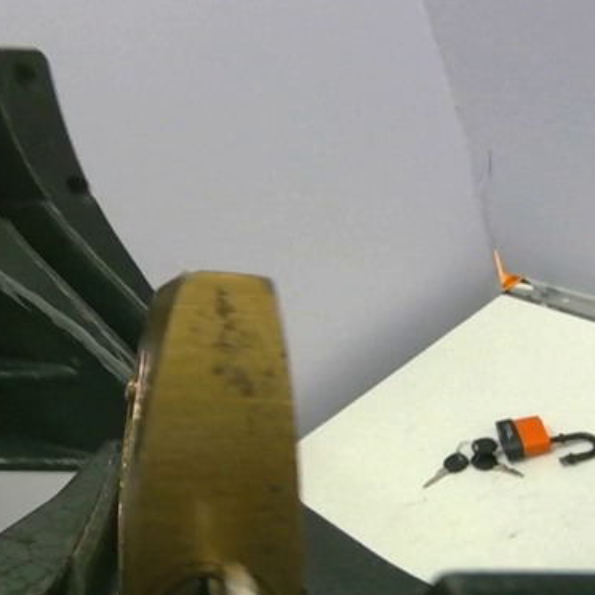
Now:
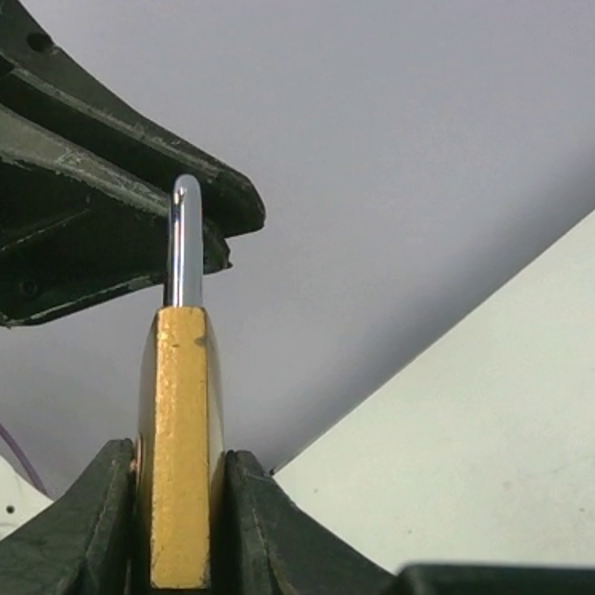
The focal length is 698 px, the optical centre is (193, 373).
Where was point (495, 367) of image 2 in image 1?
[319, 493]
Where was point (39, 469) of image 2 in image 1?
out of view
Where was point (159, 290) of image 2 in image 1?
hidden
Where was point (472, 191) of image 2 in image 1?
[311, 327]
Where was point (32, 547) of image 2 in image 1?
on the gripper
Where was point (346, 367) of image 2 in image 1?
hidden
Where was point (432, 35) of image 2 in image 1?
[290, 185]
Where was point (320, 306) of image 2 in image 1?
hidden
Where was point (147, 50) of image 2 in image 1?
hidden
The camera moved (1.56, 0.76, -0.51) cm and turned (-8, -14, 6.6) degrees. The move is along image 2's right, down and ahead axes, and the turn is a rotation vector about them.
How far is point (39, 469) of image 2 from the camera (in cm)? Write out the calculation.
In image 1: out of view, so can't triangulate
Depth by eye: about 82.5 cm
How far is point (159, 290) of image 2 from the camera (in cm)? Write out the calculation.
In image 1: hidden, so can't triangulate
Depth by eye: about 76.1 cm
